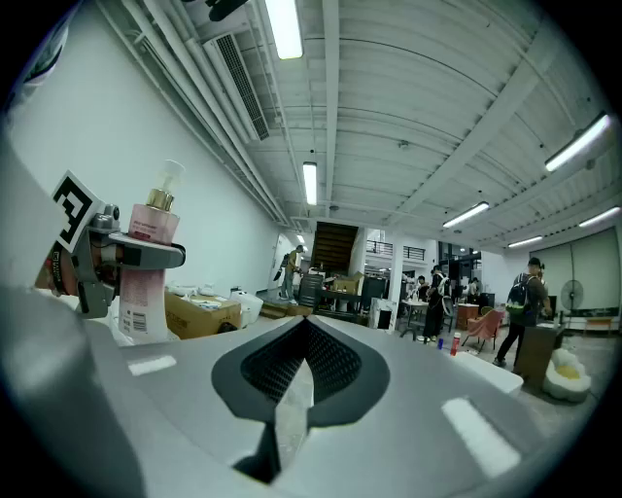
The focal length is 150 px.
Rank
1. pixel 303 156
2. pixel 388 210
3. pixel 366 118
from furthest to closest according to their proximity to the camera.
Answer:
pixel 388 210
pixel 303 156
pixel 366 118

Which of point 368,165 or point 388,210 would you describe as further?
point 388,210

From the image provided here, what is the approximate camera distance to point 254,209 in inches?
122.61

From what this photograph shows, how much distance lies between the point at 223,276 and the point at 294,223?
253.8cm

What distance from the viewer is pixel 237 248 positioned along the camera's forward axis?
2.670 meters

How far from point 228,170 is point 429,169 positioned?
3127 millimetres

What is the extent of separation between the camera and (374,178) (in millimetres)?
2214

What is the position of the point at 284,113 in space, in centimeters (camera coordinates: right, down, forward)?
(-25.6, -133.2, 116.6)

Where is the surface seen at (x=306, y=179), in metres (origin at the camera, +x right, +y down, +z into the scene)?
(-0.048, -0.982, 2.047)

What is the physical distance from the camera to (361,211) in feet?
11.452

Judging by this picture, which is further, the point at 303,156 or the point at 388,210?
the point at 388,210

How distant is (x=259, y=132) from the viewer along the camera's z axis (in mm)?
1397

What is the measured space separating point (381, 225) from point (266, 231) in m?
3.103

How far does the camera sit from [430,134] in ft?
3.780

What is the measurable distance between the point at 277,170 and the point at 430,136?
2.337m

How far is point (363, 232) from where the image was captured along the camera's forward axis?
12.532ft

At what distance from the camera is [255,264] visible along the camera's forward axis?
11.238ft

